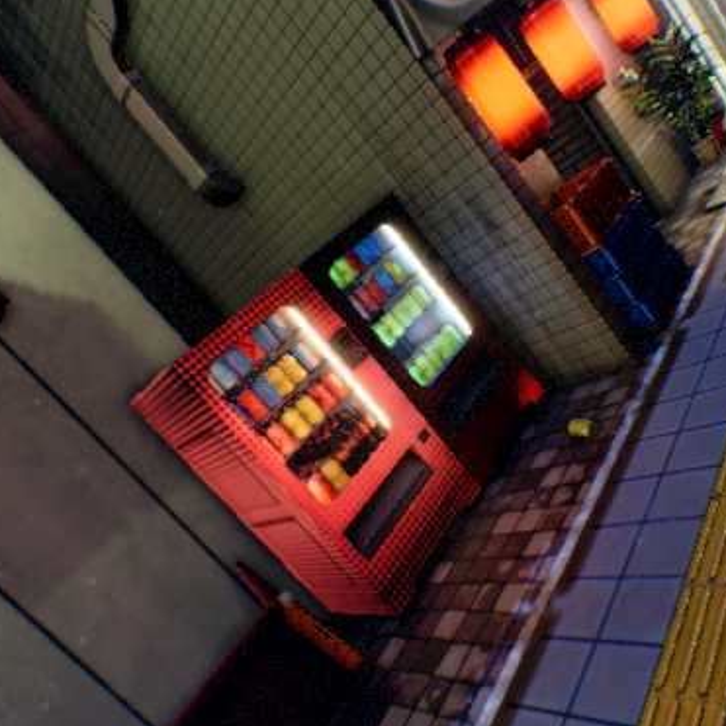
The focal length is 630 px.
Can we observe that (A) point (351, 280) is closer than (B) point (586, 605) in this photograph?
No

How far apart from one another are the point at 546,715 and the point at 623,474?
145 centimetres

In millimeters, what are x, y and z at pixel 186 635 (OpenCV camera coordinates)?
(-1098, 1735, 4144)

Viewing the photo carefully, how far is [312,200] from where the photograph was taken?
5597 millimetres

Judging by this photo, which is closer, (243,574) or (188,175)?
(243,574)

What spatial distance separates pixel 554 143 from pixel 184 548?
784 cm

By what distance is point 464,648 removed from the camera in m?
3.29

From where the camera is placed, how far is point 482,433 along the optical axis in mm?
4669

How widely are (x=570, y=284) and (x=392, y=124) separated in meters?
1.77

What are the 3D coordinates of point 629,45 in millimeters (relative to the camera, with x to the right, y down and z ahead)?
(2874, -3404, 6439)

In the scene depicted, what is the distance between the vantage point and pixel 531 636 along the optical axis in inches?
117

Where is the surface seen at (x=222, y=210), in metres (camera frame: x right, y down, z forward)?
(-1.38, -1.54, 6.47)

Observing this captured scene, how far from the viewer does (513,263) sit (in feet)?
15.4

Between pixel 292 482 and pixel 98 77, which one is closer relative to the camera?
pixel 292 482

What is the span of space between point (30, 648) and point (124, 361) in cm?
177

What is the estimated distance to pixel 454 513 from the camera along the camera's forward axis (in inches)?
171

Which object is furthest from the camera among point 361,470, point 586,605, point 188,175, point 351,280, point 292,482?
point 188,175

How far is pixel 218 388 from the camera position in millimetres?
3860

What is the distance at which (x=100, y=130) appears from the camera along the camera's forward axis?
6.87 meters

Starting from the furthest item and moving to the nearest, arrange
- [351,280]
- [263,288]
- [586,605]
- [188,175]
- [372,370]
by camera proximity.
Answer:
1. [263,288]
2. [188,175]
3. [351,280]
4. [372,370]
5. [586,605]

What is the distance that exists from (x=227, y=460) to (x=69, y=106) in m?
4.98

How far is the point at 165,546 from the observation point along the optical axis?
4.22m

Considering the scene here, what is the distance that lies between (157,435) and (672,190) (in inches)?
244
